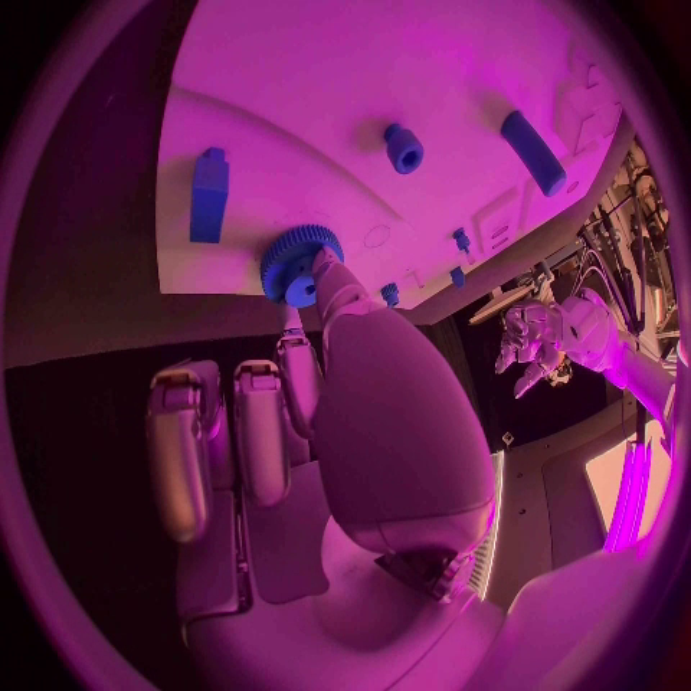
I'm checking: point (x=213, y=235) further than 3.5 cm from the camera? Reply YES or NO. YES
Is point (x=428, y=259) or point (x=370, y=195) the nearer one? point (x=370, y=195)
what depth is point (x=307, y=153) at 7.0 cm
